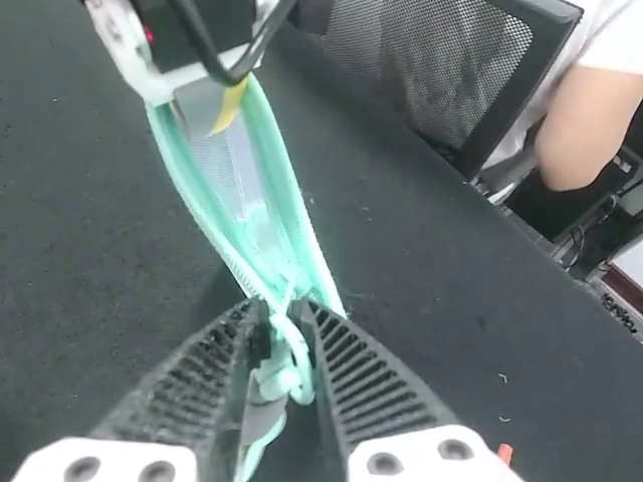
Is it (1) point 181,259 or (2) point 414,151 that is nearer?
(1) point 181,259

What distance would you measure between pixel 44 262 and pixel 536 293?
1.297 ft

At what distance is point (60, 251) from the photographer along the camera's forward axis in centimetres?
31.1

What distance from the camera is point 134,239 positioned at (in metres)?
0.331

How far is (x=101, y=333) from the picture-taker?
288 mm

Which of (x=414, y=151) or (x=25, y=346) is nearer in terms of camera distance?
(x=25, y=346)

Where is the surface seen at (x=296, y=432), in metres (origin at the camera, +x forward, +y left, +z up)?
(0.292, 0.012, -0.127)

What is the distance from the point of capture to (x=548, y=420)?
34.2 cm

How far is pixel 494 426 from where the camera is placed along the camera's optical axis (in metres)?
0.327

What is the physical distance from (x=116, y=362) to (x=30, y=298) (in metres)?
0.070

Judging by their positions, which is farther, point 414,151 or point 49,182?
point 414,151

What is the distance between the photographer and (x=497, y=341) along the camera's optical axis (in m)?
0.371

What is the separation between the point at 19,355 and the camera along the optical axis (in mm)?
270

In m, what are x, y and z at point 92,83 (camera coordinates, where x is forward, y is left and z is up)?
(0.415, 0.202, 0.136)

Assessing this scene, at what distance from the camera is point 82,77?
417 mm

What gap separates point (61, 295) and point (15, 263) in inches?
1.54

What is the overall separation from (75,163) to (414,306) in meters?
0.290
